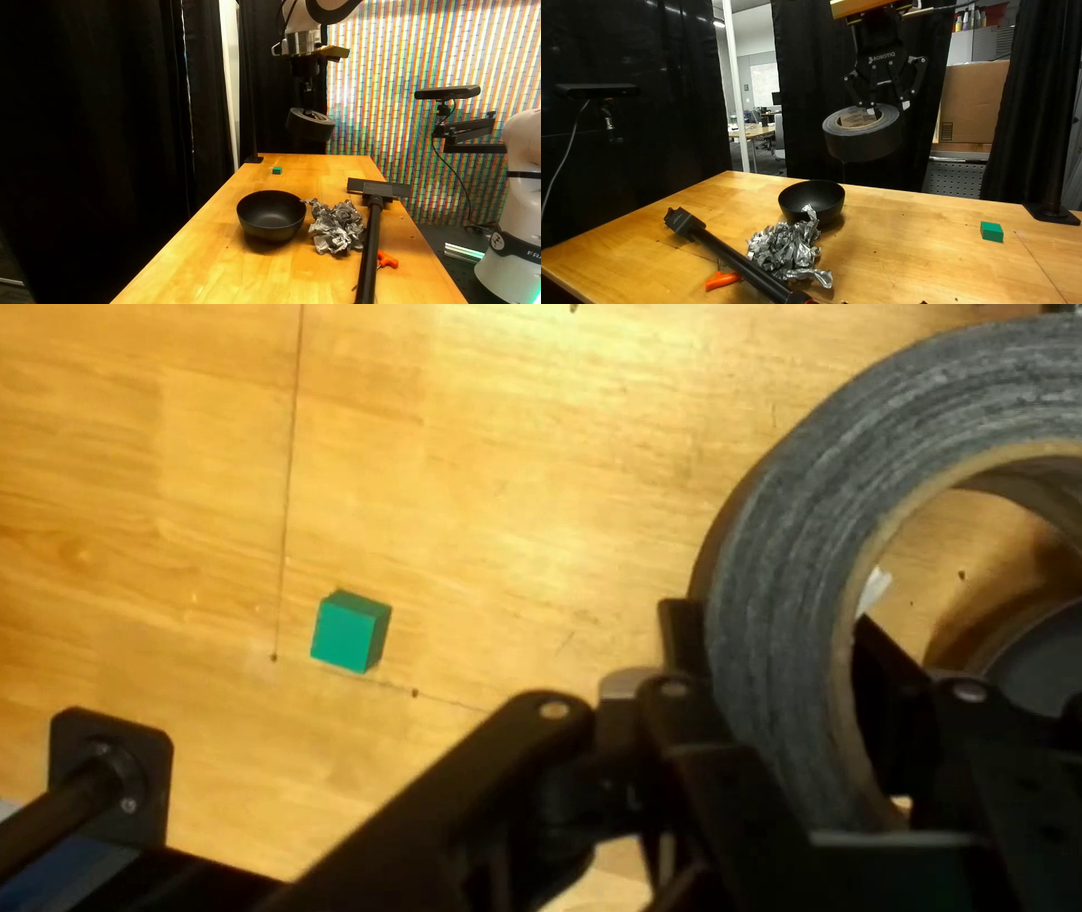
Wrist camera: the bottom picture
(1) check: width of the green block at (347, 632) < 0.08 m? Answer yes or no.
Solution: Yes.
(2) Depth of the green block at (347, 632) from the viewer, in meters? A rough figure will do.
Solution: 0.44
